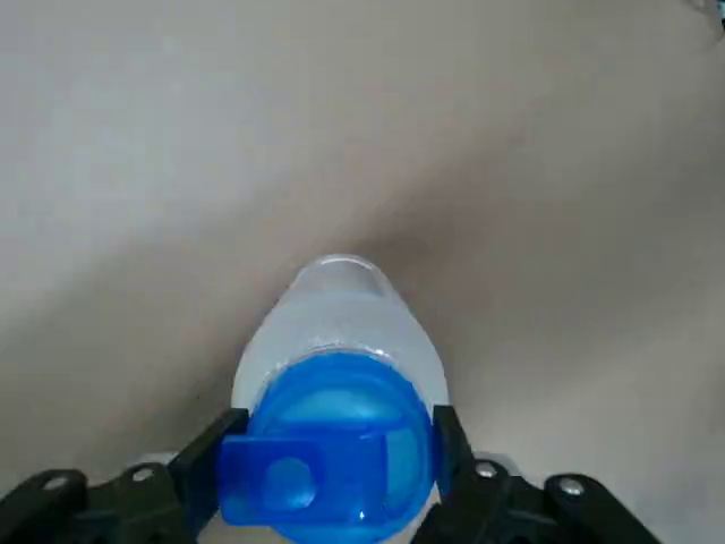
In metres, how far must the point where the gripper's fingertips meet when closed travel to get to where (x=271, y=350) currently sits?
0.037

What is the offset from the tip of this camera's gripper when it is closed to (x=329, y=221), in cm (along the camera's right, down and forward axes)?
(-2.5, -10.4, 25.9)

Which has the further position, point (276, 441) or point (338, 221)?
point (338, 221)

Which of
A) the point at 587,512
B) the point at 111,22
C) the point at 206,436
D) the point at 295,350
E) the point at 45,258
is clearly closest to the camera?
the point at 587,512

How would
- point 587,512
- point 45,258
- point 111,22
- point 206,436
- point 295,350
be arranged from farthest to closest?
point 45,258 → point 111,22 → point 295,350 → point 206,436 → point 587,512

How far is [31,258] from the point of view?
406 millimetres

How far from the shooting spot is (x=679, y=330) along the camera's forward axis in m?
0.470

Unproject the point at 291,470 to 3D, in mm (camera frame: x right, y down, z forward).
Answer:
(-21, 56, 126)

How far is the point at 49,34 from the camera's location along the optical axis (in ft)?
1.179

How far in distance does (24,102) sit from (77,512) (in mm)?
412

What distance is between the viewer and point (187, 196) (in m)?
0.401

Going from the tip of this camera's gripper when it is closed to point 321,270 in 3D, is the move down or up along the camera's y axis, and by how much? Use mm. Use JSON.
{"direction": "up", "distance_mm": 56}

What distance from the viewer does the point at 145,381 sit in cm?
44.6

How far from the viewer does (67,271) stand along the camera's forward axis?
1.349 ft

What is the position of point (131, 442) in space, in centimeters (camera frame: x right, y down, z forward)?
(-24.7, 17.5, 46.4)

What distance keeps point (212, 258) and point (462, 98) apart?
0.275 meters

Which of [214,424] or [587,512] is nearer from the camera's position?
[587,512]

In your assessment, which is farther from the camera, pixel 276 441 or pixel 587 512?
pixel 276 441

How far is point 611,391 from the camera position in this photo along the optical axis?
48.4cm

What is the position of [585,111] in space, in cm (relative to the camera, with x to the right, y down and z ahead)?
(20.4, -15.4, 40.3)

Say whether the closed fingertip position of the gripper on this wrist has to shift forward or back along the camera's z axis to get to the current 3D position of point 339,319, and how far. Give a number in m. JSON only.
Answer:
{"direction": "forward", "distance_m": 0.020}

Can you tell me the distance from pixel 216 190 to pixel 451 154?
0.715 feet

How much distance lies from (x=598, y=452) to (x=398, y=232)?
0.352 metres

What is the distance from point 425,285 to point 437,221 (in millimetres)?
64

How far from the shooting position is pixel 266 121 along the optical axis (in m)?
0.388

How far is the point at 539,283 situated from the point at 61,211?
461mm

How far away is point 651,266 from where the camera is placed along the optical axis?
0.448 m
